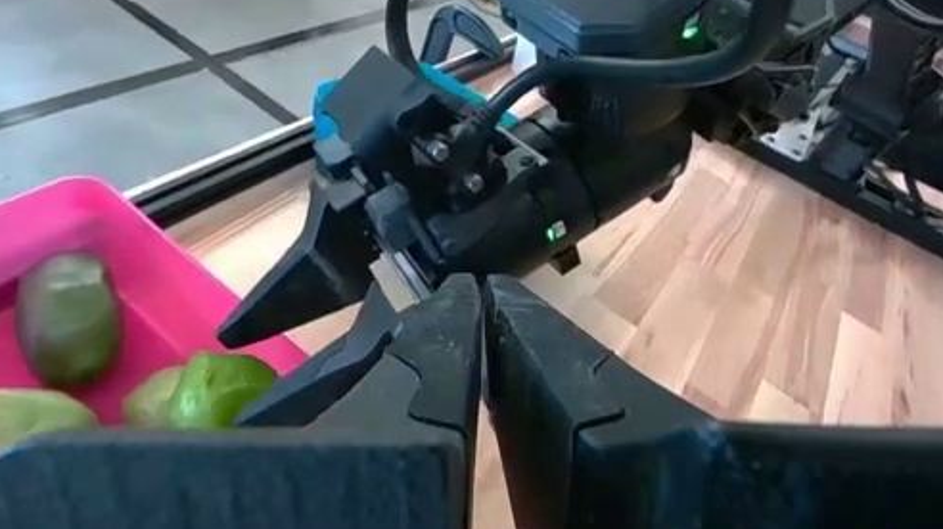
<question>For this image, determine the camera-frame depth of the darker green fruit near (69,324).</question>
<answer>Roughly 28.3 cm from the viewpoint.</answer>
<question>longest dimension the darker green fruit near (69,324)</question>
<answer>Estimated 6.3 cm.</answer>
